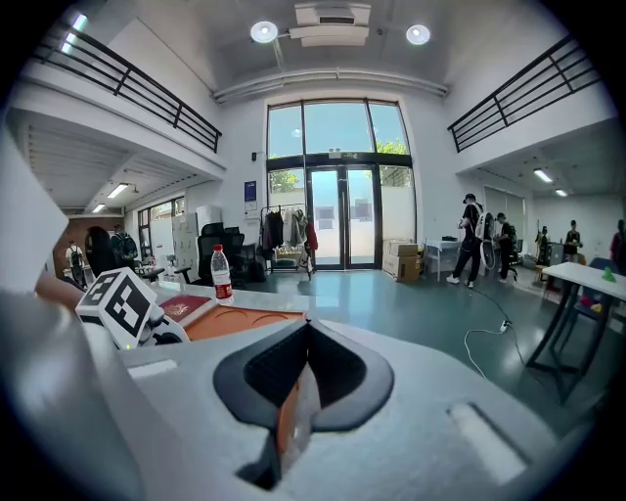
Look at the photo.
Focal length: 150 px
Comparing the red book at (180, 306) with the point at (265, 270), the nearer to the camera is the red book at (180, 306).
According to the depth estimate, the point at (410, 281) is 8 ft from the camera.
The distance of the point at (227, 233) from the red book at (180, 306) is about 5 ft.
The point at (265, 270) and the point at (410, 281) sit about 9 ft from each other.
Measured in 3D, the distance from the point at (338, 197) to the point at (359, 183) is 2 ft.
